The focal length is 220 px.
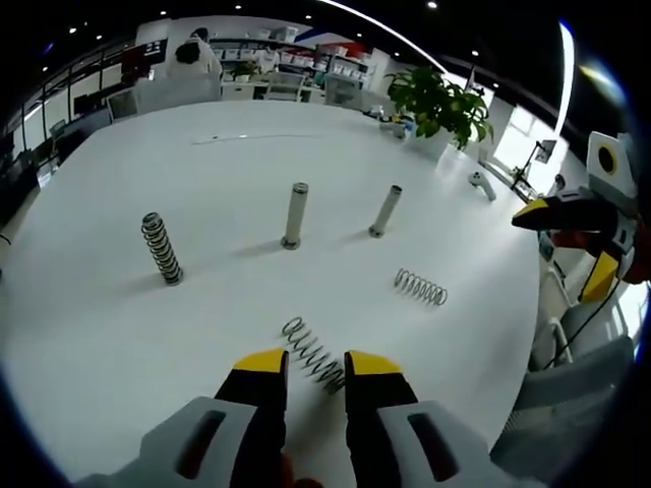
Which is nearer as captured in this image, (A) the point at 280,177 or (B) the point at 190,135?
(A) the point at 280,177

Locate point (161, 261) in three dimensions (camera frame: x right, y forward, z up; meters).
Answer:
(-0.106, 0.116, -0.006)

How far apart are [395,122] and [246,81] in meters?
2.727

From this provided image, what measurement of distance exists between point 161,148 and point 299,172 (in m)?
0.282

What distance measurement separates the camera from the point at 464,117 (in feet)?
1.506

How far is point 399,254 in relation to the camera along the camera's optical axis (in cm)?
21.5

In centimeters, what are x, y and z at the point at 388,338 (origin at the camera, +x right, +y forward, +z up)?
(5.1, 14.6, -6.3)

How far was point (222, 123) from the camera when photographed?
16.91 inches

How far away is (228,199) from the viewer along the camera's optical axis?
0.216 metres

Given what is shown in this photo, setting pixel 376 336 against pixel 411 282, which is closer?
pixel 376 336

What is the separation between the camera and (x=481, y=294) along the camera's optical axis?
0.667 feet

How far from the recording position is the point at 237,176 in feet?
0.836

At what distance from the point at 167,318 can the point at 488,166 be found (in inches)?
141.14

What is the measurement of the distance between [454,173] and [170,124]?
2.959ft

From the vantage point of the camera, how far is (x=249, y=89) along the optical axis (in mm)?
1995

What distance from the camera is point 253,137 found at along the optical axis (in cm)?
37.3

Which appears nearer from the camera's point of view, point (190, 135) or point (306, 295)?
point (306, 295)

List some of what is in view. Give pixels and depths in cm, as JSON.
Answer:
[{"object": "small loose steel coil spring", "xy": [310, 351], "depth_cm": 12.8}]
